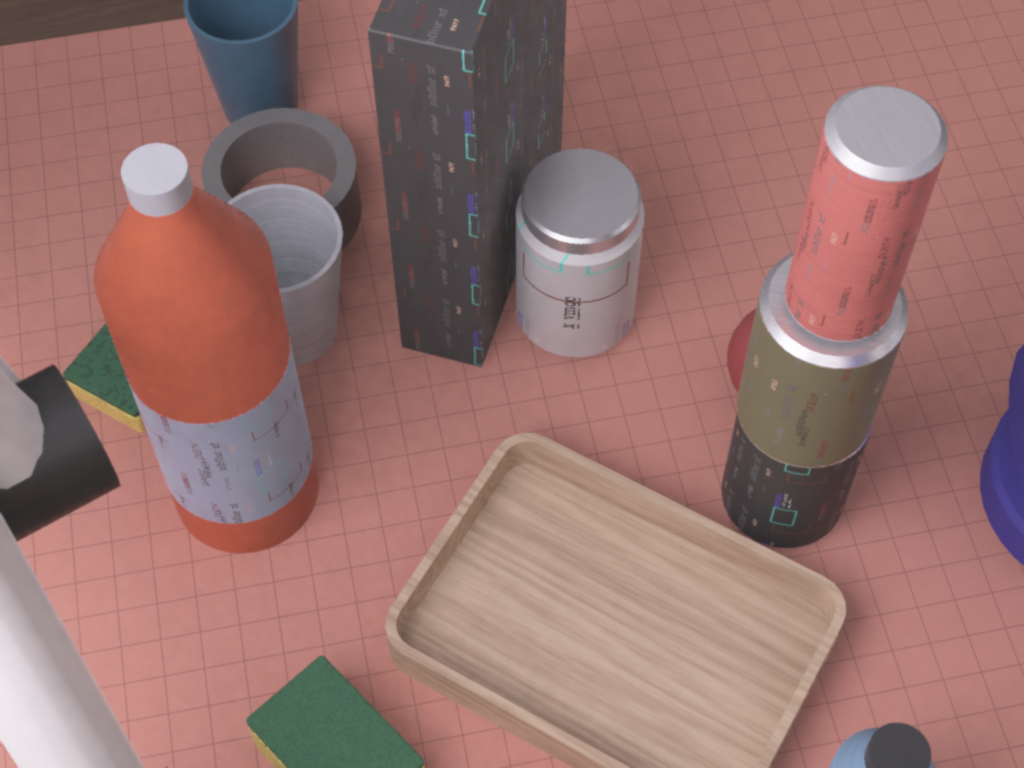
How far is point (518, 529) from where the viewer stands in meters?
1.019

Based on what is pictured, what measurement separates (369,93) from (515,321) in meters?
0.219

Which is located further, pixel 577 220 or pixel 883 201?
pixel 577 220

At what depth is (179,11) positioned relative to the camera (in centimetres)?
238.4

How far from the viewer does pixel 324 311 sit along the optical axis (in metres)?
1.040

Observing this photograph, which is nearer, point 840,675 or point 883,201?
point 883,201

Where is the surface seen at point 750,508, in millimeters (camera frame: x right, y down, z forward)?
(139, 72, 987)

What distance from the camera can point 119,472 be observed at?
104.3cm

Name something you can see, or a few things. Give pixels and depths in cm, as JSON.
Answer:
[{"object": "bottle", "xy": [207, 356], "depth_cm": 83.0}, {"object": "box", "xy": [461, 154], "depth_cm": 90.1}]

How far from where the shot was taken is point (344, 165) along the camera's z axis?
1106mm

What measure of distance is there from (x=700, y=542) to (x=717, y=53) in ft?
1.297

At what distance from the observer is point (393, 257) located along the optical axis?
1004 millimetres

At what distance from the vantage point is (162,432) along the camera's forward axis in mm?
904

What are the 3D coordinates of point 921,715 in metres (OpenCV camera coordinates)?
(0.232, 0.188, 0.961)

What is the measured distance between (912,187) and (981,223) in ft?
1.447

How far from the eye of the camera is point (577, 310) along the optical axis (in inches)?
40.67

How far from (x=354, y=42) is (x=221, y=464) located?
424 millimetres

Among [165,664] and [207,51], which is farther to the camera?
[207,51]
